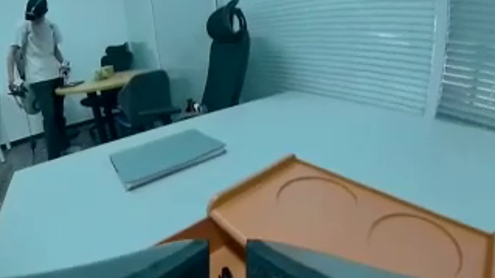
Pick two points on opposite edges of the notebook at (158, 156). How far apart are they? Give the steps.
Actual size ≈ 21.2 cm
Edge pixels: (119, 172), (210, 137)
Size in pixels = √((210 − 119)² + (172 − 137)²) = 97 px
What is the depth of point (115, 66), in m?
2.970
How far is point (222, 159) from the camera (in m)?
0.474
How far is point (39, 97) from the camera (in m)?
1.969
